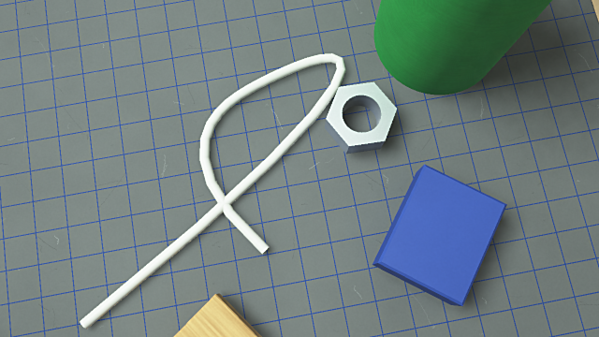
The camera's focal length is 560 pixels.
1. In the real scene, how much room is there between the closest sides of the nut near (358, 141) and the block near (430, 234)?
about 0.9 inches
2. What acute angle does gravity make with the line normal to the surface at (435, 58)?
about 90°
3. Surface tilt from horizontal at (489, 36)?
about 90°
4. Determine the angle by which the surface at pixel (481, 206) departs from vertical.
about 90°
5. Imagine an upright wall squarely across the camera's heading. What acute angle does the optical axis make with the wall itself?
about 12°
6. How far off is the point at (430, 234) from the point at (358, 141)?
about 2.3 inches
